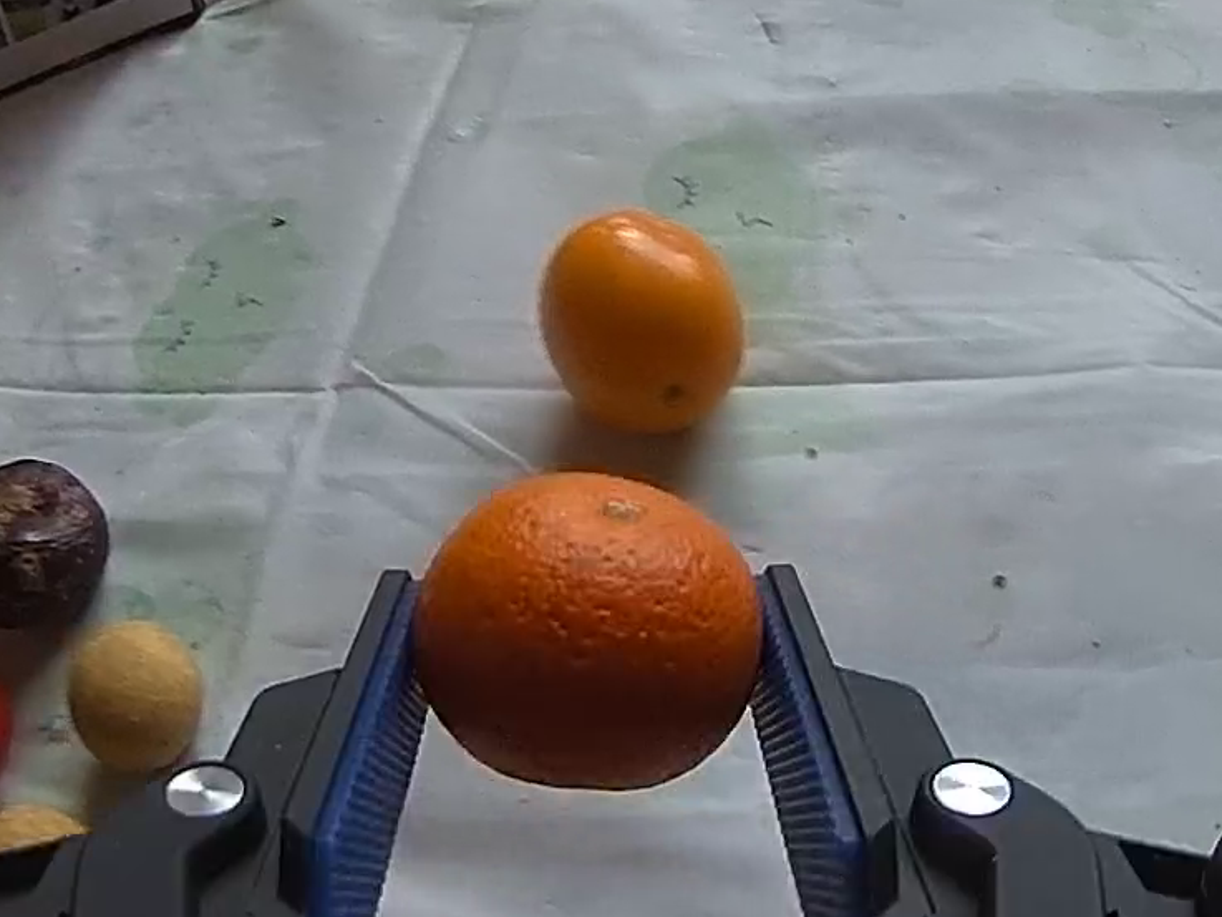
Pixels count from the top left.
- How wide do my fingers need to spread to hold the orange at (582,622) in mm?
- 36 millimetres
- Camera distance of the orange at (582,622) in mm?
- 98 millimetres
